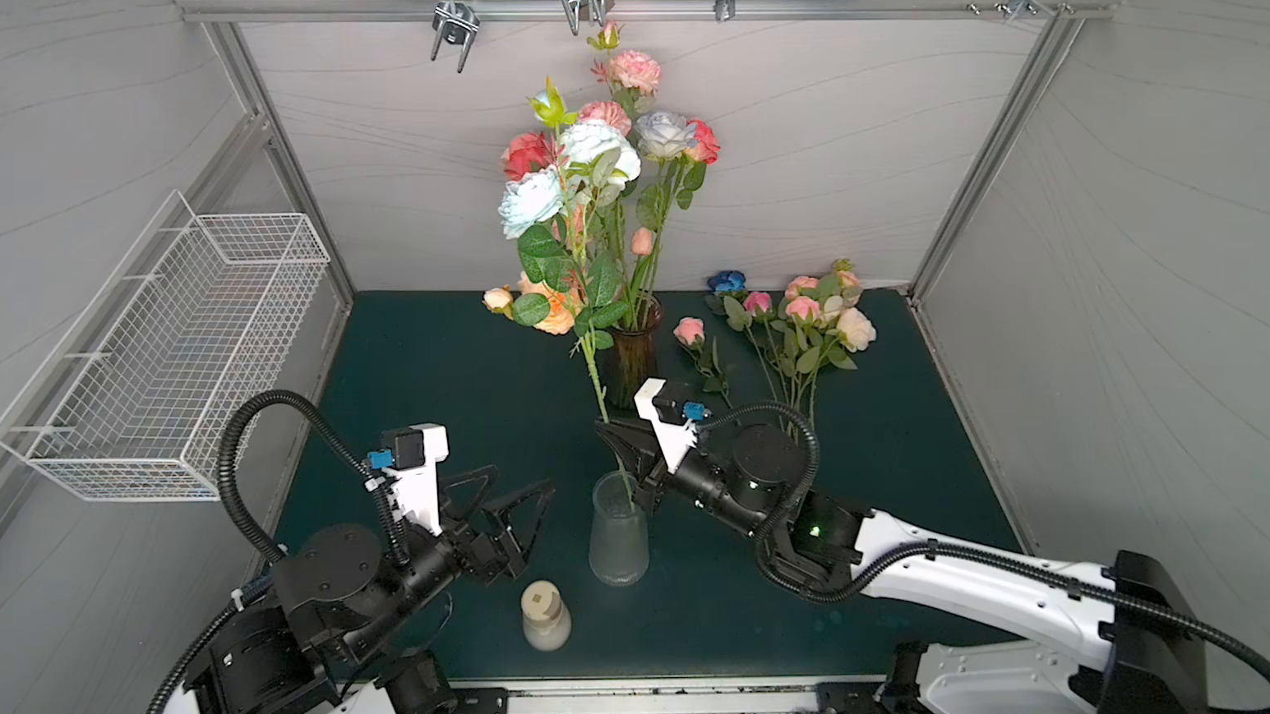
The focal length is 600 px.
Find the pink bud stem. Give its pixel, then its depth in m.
(640, 239), 0.902 m
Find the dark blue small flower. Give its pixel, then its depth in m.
(726, 280), 1.202 m
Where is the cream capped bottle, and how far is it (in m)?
(547, 619), 0.736 m
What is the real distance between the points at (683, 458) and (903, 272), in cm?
87.0
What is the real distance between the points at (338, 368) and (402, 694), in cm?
66.5
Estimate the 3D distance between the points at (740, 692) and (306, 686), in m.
0.563
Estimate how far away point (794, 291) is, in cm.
120.4
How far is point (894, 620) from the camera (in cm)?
83.3
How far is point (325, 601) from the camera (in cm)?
40.4
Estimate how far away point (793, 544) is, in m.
0.546
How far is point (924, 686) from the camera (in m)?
0.634
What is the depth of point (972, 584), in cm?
47.6
